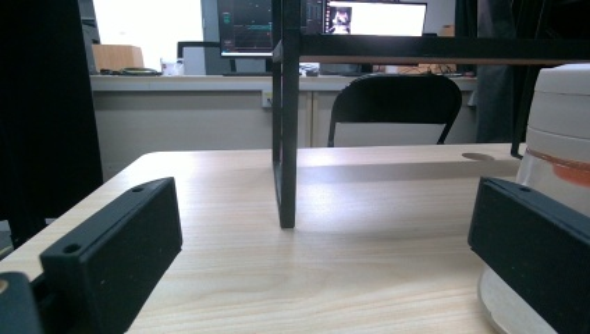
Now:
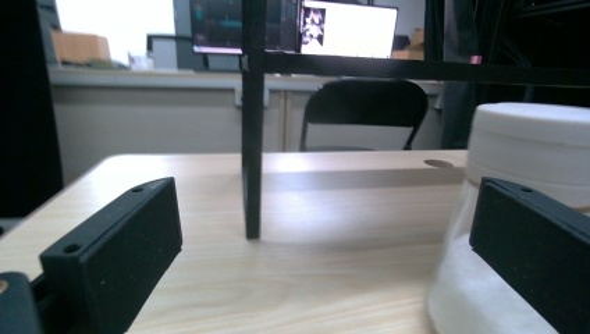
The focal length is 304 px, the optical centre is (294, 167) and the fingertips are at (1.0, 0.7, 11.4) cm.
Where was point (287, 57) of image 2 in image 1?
[322, 38]
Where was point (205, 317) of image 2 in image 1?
[241, 302]
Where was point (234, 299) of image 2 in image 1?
[271, 286]
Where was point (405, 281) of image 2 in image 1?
[451, 272]
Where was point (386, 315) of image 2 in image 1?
[433, 305]
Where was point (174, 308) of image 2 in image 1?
[211, 292]
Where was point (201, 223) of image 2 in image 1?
[234, 213]
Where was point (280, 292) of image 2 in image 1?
[318, 280]
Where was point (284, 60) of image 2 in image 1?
[319, 42]
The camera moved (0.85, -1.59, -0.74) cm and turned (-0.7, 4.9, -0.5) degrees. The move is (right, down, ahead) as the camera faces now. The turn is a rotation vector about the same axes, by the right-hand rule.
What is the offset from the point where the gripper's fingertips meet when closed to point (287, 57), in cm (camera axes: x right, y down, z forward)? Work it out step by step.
Match in image 1: (322, 38)
Lens distortion: small
Without the rotation = (322, 38) rotated by (0.7, -4.9, 0.5) degrees = (297, 34)
Shift in y = 34 − 57 = -23 px
Pixels from centre = 34 − 167 = -133 px
Depth = (focal length × move down − pixels from centre × move ahead) ÷ shift = (304 × (-1.59) − (-133) × (-0.74)) ÷ (-23) = (-483.36 − 98.42) ÷ (-23) = -581.78 ÷ (-23) = 25.3 cm
Right of the camera = (x − centre x) × depth ÷ focal length = (287 − 294) × 25.3 ÷ 304 = -0.6 cm
Down from the camera = (y − centre y) × depth ÷ focal length = (57 − 167) × 25.3 ÷ 304 = -9.2 cm
Offset = (right, down, depth) − fingertips = (-0.6, -9.2, 25.3) − (1.0, 0.7, 11.4) = (-1.6, -9.9, 13.9) cm
Is that point where the fingertips would close? no
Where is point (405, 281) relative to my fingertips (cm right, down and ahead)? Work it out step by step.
Match in image 1: (451, 272)
Lens distortion: small
Without the rotation = (451, 272) rotated by (0.7, -4.9, 0.5) degrees = (418, 265)
Shift in y = 265 − 281 = -16 px
Pixels from centre = 265 − 167 = 98 px
Depth = (focal length × move down − pixels from centre × move ahead) ÷ shift = (304 × (-1.59) − 98 × (-0.74)) ÷ (-16) = (-483.36 − (-72.52)) ÷ (-16) = -410.84 ÷ (-16) = 25.7 cm
Right of the camera = (x − centre x) × depth ÷ focal length = (405 − 294) × 25.7 ÷ 304 = 9.4 cm
Down from the camera = (y − centre y) × depth ÷ focal length = (281 − 167) × 25.7 ÷ 304 = 9.6 cm
Offset = (right, down, depth) − fingertips = (9.4, 9.6, 25.7) − (1.0, 0.7, 11.4) = (8.4, 8.9, 14.3) cm
Is that point where the fingertips would close? no
